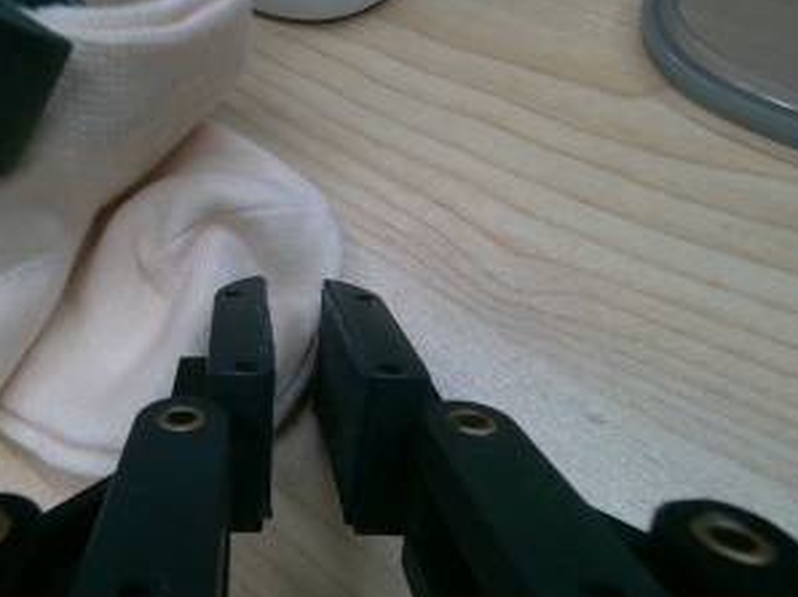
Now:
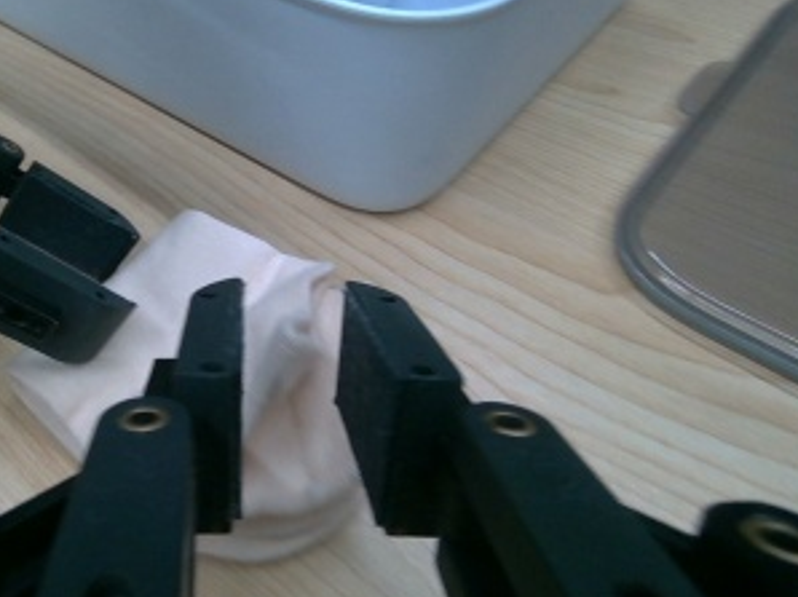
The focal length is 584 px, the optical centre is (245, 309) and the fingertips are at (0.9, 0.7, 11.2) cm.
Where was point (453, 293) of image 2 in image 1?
[420, 113]
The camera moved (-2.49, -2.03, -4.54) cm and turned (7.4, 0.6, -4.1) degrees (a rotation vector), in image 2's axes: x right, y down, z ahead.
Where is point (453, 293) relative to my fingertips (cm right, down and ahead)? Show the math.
Match in image 1: (420, 113)
Lens distortion: small
Without the rotation = (420, 113) rotated by (-7.4, -0.6, 4.1) degrees = (418, 206)
Shift in y = 206 - 293 = -87 px
Pixels from centre = 206 - 309 = -103 px
Depth = (focal length * move down - pixels from centre * move ahead) / shift = (584 * (-2.03) - (-103) * (-4.54)) / (-87) = (-1185.52 - 467.62) / (-87) = -1653.14 / (-87) = 19.0 cm
Right of the camera = (x - centre x) * depth / focal length = (453 - 245) * 19.0 / 584 = 6.8 cm
Down from the camera = (y - centre y) * depth / focal length = (293 - 309) * 19.0 / 584 = -0.5 cm
Offset = (right, down, depth) - fingertips = (6.8, -0.5, 19.0) - (0.9, 0.7, 11.2) = (5.9, -1.2, 7.8) cm
Would closing now pinch that exact spot? no
